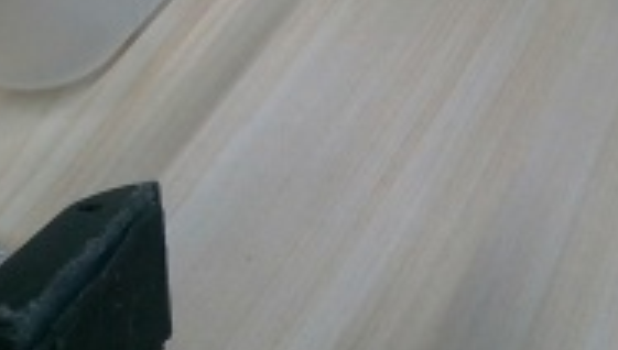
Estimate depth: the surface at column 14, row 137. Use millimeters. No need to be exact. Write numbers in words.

one hundred seventy-eight millimetres

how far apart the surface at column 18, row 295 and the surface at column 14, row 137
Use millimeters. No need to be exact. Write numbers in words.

one hundred eighteen millimetres

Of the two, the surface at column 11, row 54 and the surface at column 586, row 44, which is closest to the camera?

the surface at column 11, row 54

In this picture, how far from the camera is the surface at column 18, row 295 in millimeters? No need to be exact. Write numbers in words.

seventy millimetres

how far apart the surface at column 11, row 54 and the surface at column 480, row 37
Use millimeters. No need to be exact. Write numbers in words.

one hundred eighteen millimetres

